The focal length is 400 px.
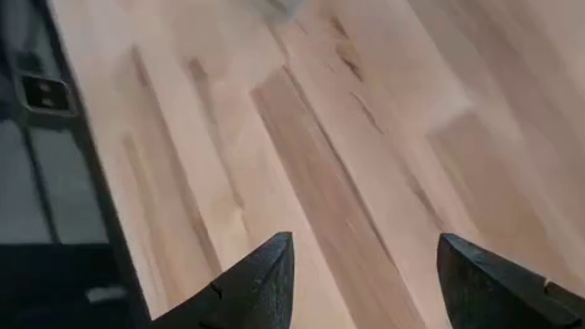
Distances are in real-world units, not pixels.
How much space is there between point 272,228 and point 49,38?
1.184 ft

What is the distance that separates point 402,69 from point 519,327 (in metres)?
0.209

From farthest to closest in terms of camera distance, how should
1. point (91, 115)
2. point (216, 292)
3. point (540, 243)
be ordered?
point (91, 115), point (540, 243), point (216, 292)

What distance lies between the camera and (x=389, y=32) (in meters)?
0.256

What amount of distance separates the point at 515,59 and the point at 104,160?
368 millimetres

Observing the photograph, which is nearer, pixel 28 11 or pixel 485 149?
pixel 485 149

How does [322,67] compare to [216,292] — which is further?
[322,67]

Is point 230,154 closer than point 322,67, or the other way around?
point 322,67

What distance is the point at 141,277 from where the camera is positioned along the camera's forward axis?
368 mm

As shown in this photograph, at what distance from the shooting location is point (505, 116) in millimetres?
215

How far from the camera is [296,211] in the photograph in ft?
0.936

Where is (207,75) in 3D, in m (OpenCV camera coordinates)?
(-0.069, -0.073, 0.341)

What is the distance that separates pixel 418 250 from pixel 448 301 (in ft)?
0.494

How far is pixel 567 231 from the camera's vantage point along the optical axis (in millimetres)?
194

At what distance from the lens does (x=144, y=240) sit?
36.9 cm

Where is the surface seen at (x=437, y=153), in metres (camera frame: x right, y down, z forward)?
(0.088, -0.007, 0.234)

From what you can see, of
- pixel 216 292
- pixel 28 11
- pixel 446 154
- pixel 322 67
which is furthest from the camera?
pixel 28 11

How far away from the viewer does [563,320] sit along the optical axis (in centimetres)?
5.5

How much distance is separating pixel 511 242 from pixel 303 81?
0.567 feet

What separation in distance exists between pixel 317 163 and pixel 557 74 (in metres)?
0.154

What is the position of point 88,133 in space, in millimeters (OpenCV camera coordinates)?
(-204, -30, 424)

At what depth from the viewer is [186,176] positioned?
0.346 m

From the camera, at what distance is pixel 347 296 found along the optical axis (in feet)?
0.852
